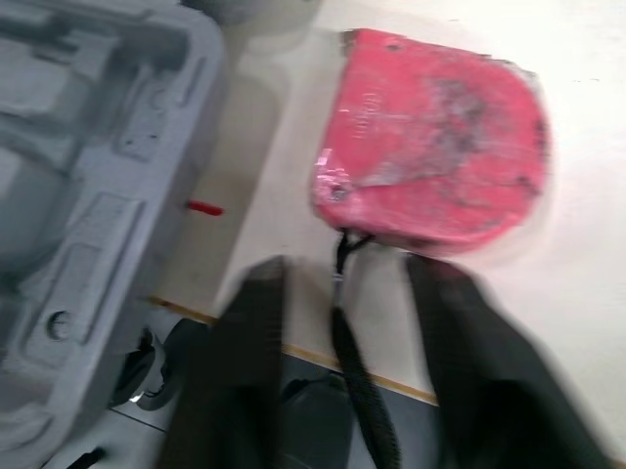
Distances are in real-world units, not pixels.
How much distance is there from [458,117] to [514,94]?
1.7cm

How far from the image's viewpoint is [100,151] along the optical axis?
10.7cm

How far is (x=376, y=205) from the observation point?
8.7 centimetres

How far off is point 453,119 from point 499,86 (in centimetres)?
1.7

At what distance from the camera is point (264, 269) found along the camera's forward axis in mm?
91

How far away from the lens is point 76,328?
8.4 cm

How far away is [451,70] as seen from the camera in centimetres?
10.0

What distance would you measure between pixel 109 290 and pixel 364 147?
0.223ft

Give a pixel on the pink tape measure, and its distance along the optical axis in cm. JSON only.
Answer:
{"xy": [430, 167], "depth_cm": 8.8}

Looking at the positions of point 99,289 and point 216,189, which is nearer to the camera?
point 99,289

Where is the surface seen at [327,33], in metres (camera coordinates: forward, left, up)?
(0.121, -0.004, 0.064)

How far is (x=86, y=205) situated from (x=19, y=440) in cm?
5.7

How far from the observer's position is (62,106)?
10.5 centimetres

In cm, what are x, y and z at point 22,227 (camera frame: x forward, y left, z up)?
(9.8, 7.5, 0.2)

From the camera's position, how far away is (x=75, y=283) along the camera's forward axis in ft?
0.32

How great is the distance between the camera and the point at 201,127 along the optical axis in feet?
0.32

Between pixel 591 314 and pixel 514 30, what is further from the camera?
pixel 514 30
